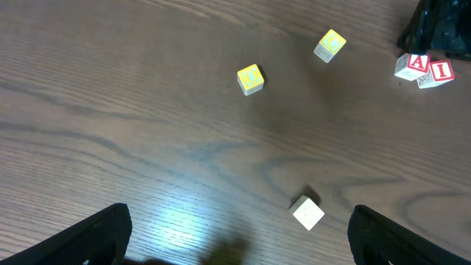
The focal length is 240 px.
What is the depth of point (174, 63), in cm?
37.2
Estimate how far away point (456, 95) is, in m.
0.363
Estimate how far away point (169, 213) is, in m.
0.338
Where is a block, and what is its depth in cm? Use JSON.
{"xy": [305, 210], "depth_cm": 31.1}
